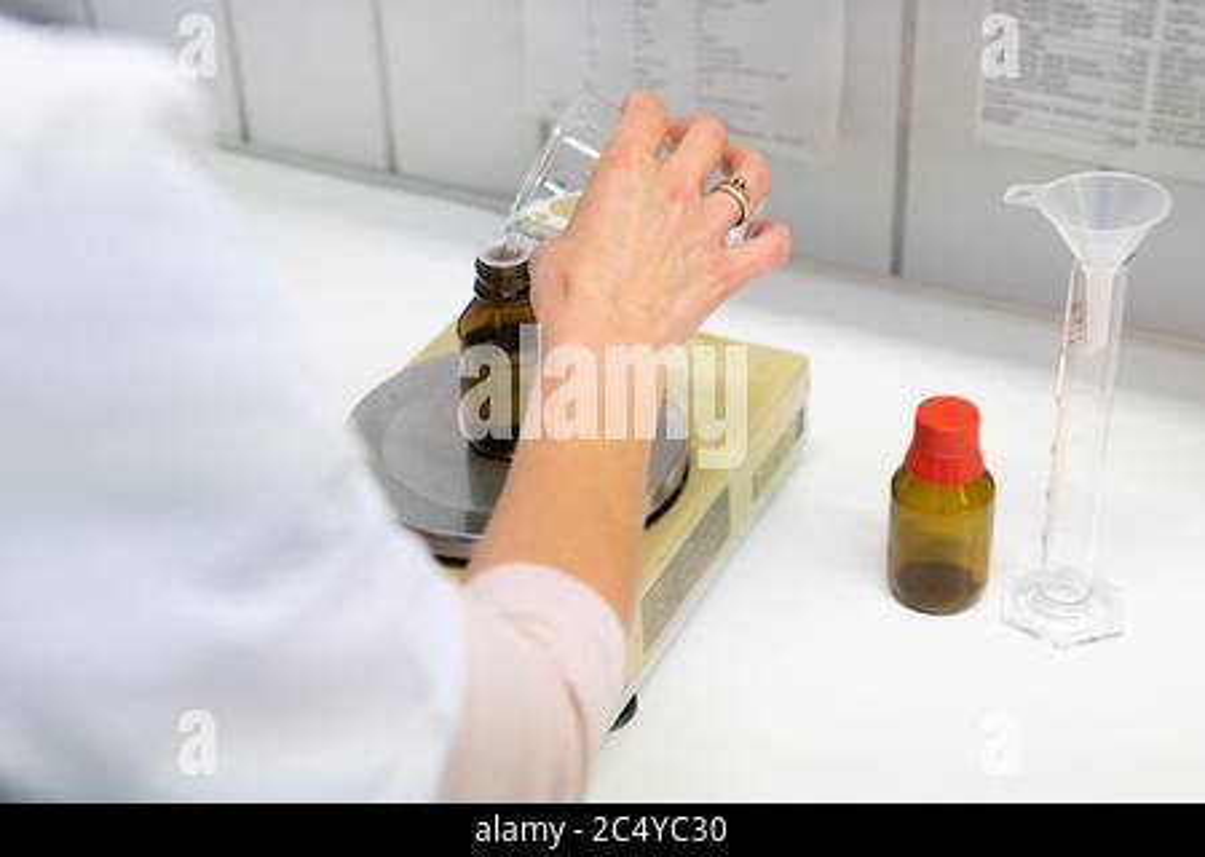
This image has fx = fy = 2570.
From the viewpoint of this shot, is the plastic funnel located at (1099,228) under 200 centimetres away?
yes

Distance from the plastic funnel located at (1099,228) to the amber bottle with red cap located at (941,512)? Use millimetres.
152

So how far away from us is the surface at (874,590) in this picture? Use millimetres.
1247

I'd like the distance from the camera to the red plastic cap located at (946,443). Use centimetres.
117.3

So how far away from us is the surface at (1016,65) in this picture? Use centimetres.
135.3

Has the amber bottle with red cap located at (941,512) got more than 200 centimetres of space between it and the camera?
no

